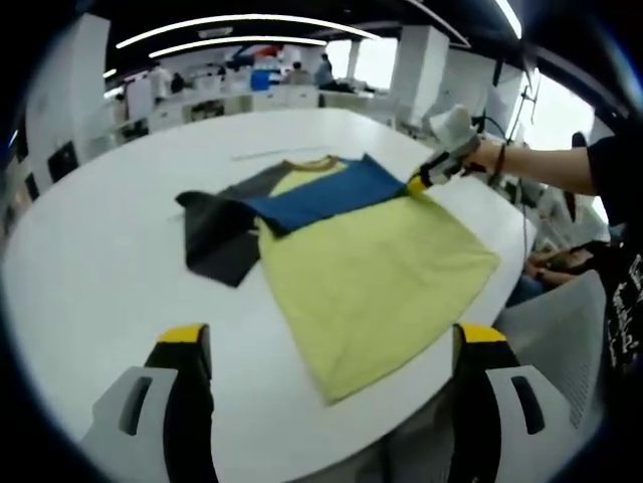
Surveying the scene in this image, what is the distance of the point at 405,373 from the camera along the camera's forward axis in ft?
0.558

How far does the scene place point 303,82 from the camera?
11.531 ft

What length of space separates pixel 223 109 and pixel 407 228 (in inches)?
195.30

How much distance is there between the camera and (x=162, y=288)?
0.197 meters

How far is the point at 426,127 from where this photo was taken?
3.088 m

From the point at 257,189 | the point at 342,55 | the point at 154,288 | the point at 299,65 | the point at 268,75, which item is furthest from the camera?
the point at 342,55

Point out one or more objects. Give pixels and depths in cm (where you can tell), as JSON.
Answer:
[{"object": "dark grey sleeve", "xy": [216, 236], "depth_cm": 25.8}, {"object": "white table", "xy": [90, 272]}, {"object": "grey chair", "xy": [563, 332]}]

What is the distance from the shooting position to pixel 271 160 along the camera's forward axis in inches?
18.44

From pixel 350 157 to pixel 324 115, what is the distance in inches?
21.93

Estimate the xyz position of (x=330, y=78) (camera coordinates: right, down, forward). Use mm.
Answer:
(11, -3486, 3806)

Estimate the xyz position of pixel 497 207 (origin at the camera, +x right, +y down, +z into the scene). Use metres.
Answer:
(0.488, -0.084, 0.475)

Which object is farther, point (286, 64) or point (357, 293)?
point (286, 64)

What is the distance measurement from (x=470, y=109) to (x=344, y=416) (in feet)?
16.717

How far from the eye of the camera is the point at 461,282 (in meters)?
0.263

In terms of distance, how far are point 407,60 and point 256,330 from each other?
4930 mm

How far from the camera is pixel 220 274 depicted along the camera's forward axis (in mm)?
229

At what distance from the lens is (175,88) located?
3172 millimetres

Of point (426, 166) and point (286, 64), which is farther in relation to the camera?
point (286, 64)
